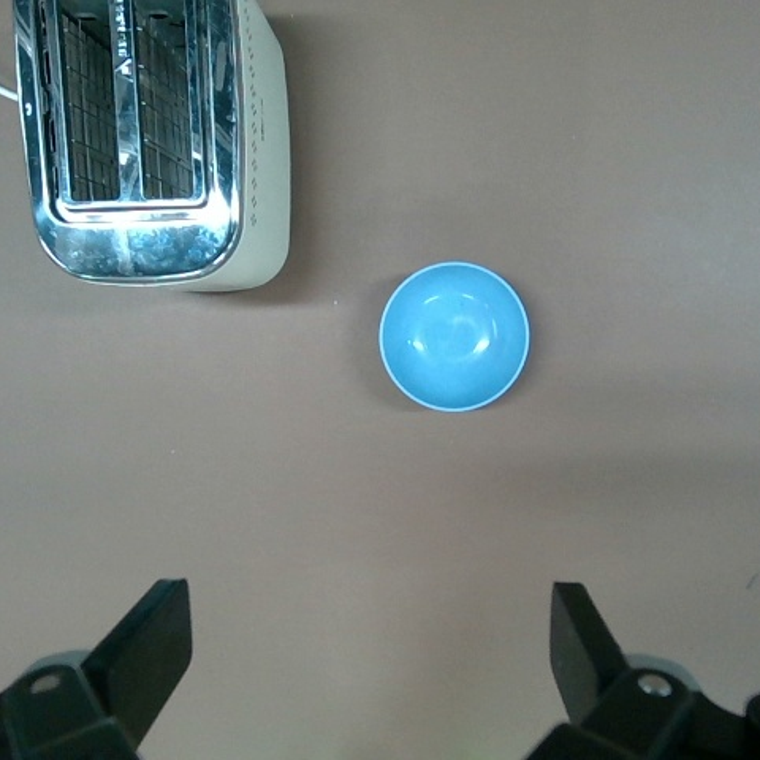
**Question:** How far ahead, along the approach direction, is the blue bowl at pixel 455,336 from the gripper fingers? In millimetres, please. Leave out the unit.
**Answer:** 440

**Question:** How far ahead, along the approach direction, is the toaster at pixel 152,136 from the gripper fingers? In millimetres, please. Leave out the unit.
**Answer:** 298

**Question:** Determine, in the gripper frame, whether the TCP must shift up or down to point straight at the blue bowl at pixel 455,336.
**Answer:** up

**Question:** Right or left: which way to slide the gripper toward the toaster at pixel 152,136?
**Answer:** left

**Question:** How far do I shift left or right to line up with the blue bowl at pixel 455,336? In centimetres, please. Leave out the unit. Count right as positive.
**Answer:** 5.4

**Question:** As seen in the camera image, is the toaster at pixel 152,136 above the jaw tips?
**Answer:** yes

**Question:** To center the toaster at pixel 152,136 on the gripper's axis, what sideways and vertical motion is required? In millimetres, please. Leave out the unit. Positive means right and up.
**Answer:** -176, 218

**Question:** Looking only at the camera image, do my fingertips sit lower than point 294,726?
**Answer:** no

